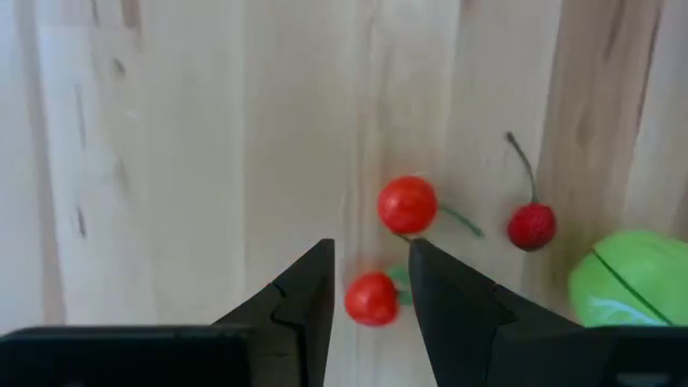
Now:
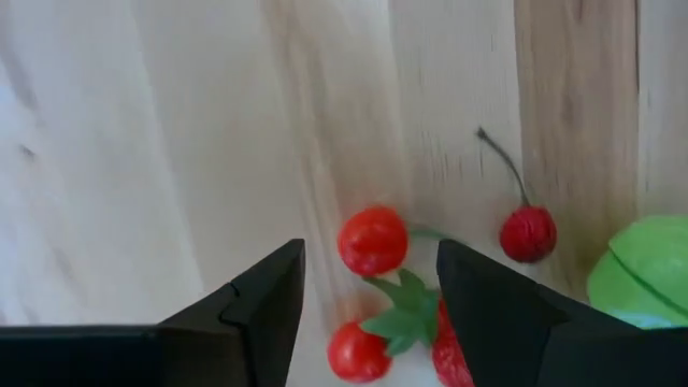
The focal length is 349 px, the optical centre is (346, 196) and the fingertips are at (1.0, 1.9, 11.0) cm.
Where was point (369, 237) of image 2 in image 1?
[405, 200]
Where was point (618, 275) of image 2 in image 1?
[598, 270]
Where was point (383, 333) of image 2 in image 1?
[397, 285]
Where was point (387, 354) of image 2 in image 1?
[399, 302]
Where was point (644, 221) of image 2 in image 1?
[624, 232]
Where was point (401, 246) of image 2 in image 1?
[430, 212]
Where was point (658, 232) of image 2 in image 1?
[635, 241]
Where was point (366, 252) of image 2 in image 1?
[400, 211]
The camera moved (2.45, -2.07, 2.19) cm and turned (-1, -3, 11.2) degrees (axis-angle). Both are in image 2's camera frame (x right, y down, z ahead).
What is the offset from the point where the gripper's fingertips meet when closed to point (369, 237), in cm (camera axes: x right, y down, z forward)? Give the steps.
In image 1: (405, 200)
Lens distortion: small
Without the rotation = (405, 200) rotated by (1, 3, -11.2) degrees = (423, 181)
Shift in y = 181 - 237 = -56 px
Pixels from centre = 181 - 196 = -15 px
Depth = (focal length × move down - pixels from centre × move ahead) / shift = (349 × (-2.07) - (-15) × 2.19) / (-56) = (-722.43 - (-32.85)) / (-56) = -689.58 / (-56) = 12.3 cm
Right of the camera = (x - centre x) × depth / focal length = (369 - 346) × 12.3 / 349 = 0.8 cm
Down from the camera = (y - centre y) × depth / focal length = (237 - 196) × 12.3 / 349 = 1.4 cm
Offset = (right, down, depth) - fingertips = (0.8, 1.4, 12.3) - (1.0, 1.9, 11.0) = (-0.2, -0.5, 1.3) cm
Between the fingers? maybe
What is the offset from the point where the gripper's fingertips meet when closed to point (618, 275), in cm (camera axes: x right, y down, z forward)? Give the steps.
In image 1: (598, 270)
Lens distortion: small
Without the rotation = (598, 270) rotated by (1, 3, -11.2) degrees = (636, 213)
Shift in y = 213 - 275 = -62 px
Pixels from centre = 213 - 196 = 17 px
Depth = (focal length × move down - pixels from centre × move ahead) / shift = (349 × (-2.07) - 17 × 2.19) / (-62) = (-722.43 - 37.23) / (-62) = -759.66 / (-62) = 12.3 cm
Right of the camera = (x - centre x) × depth / focal length = (618 - 346) × 12.3 / 349 = 9.6 cm
Down from the camera = (y - centre y) × depth / focal length = (275 - 196) × 12.3 / 349 = 2.8 cm
Offset = (right, down, depth) - fingertips = (9.6, 2.8, 12.3) - (1.0, 1.9, 11.0) = (8.6, 0.9, 1.3) cm
Between the fingers? no
